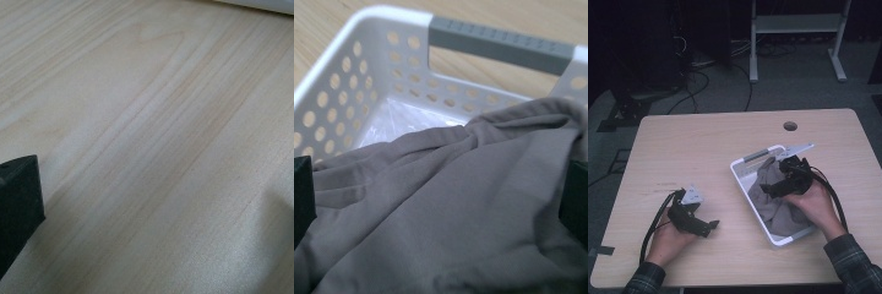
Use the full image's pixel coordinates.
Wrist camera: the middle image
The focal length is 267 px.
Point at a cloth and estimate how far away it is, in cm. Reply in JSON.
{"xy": [445, 202], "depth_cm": 14.6}
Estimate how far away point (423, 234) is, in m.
0.13
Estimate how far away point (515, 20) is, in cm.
26.4
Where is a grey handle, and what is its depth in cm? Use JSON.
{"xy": [499, 37], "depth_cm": 14.6}
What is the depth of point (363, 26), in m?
0.16
